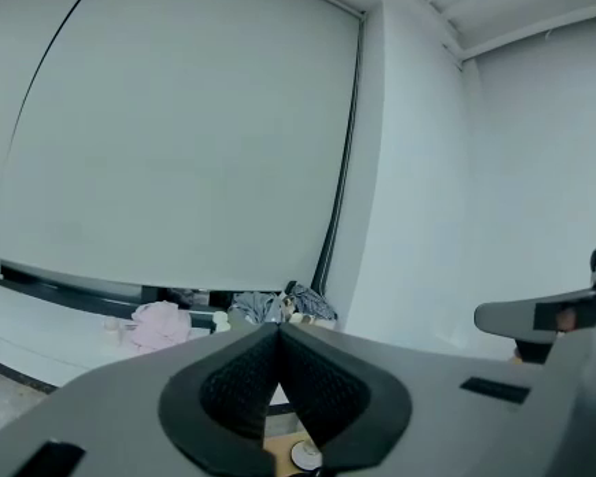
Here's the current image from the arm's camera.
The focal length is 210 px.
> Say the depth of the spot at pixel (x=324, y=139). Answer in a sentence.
The z-distance from the camera to the spot at pixel (x=324, y=139) is 93.9 cm.
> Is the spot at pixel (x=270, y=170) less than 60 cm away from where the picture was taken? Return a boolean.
False
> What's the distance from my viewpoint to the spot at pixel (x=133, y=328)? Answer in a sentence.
The estimated depth of the spot at pixel (x=133, y=328) from the camera is 63.1 cm.
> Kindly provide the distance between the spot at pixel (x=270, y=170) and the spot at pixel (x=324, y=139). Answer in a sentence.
Going straight from the spot at pixel (x=270, y=170) to the spot at pixel (x=324, y=139) covers 32.7 cm.
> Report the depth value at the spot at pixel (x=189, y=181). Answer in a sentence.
From the lens, the spot at pixel (x=189, y=181) is about 70.1 cm away.
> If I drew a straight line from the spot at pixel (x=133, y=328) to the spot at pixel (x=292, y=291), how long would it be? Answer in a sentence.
The straight-line distance between the spot at pixel (x=133, y=328) and the spot at pixel (x=292, y=291) is 69.4 cm.
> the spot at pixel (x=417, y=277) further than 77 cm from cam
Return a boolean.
True
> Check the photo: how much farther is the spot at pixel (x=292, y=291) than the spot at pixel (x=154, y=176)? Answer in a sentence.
Taking the spot at pixel (x=154, y=176) as the reference, the spot at pixel (x=292, y=291) is farther away by 32.5 cm.
